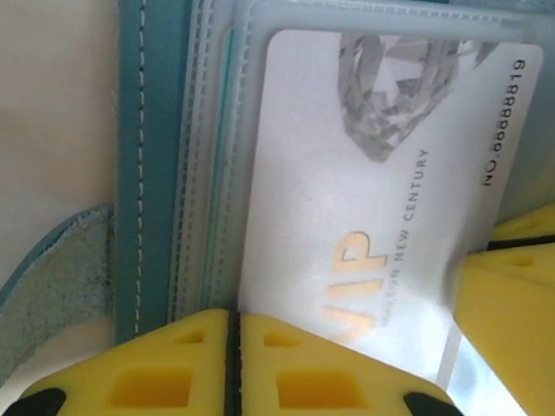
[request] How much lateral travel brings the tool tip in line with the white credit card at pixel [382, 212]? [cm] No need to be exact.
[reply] Right 3 cm
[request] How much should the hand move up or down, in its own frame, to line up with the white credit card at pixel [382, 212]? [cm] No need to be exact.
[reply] Up 2 cm
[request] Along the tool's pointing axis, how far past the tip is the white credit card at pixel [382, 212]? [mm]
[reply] 9 mm
